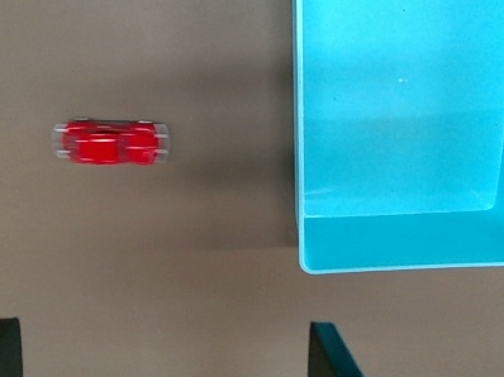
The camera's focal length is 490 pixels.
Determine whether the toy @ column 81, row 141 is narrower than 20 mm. No
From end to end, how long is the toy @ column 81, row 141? Approximately 128 mm
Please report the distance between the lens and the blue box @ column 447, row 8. Approximately 479 mm
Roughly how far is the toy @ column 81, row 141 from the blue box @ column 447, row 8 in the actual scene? Approximately 388 mm
